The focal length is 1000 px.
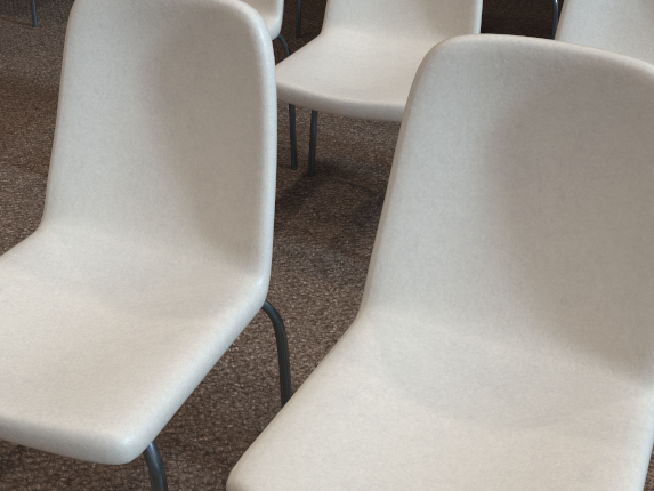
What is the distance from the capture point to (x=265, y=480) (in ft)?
3.97

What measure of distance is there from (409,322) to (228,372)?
29.6 inches

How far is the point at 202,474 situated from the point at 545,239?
2.70 feet

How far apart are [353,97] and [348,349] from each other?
1003mm

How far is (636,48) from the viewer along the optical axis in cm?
246

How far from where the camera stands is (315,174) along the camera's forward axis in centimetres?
301

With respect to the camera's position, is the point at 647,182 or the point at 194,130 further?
the point at 194,130

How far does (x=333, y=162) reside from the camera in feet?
10.1

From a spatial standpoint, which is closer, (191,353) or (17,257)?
(191,353)

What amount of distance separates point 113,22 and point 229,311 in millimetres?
505

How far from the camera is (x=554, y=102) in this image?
1.37m

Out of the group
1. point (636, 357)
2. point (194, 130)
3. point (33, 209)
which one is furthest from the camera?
point (33, 209)

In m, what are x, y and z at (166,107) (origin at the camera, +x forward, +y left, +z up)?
(1.62, 0.27, 0.23)

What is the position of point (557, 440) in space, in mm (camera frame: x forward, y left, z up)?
(1316, -288, -242)

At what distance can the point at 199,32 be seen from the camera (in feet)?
5.05

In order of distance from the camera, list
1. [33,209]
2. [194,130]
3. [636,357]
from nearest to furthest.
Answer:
[636,357] < [194,130] < [33,209]

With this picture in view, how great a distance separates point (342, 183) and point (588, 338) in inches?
63.0

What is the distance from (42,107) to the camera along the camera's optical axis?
339 cm

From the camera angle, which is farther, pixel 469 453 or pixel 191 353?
pixel 191 353

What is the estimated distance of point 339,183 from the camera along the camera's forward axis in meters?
2.96

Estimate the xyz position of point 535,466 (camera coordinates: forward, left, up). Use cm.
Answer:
(128, -25, -27)

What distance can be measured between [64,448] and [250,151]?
52 cm

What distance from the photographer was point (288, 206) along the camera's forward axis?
9.28 ft
